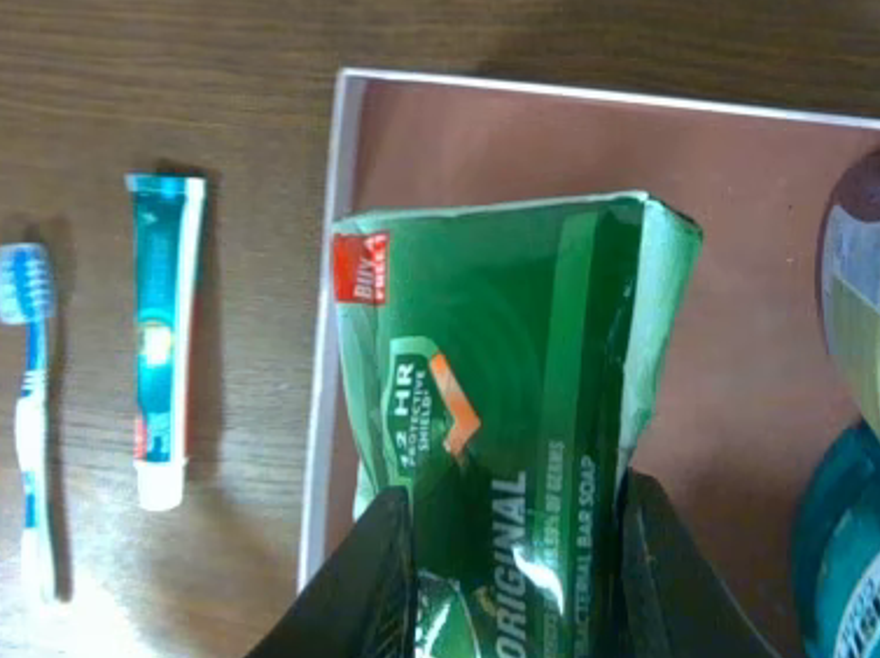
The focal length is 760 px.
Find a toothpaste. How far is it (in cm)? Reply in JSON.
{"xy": [169, 194], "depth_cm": 31.7}
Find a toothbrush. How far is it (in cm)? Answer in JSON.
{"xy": [24, 299], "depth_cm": 34.2}
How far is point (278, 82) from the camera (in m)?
0.31
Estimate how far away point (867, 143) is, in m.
0.25
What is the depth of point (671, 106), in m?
0.26
